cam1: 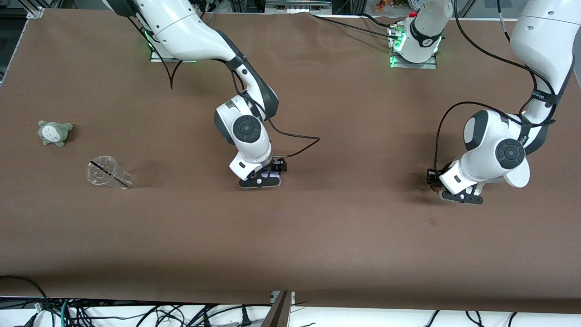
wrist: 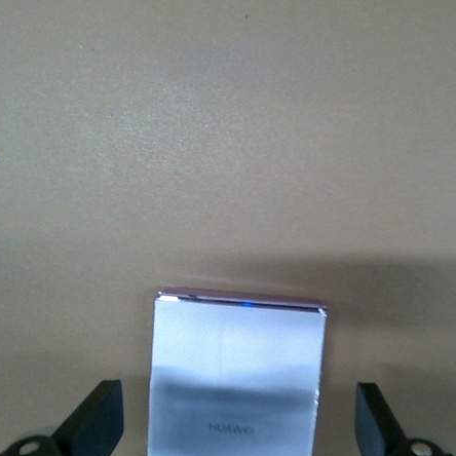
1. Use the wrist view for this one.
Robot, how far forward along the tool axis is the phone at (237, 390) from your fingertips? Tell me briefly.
The phone at (237, 390): 1.1 centimetres.
